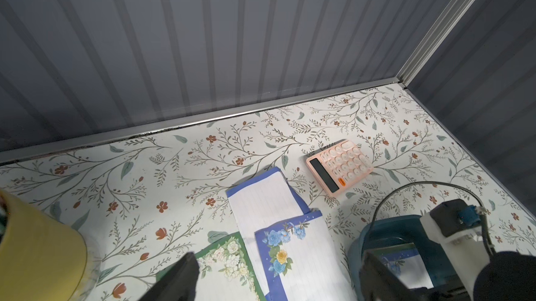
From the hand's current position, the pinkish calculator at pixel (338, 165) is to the right.
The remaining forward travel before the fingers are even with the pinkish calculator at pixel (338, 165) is 30 centimeters.
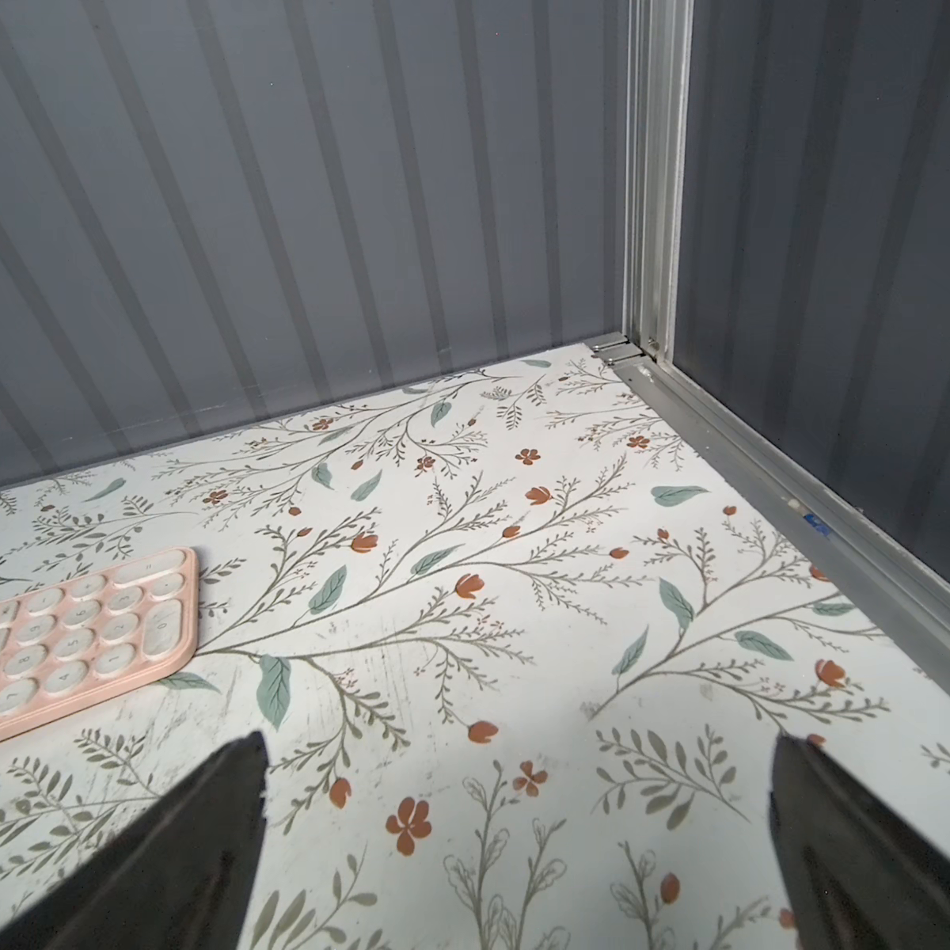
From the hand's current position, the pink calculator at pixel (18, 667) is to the left.
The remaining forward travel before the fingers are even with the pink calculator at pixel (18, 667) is 12 centimeters.
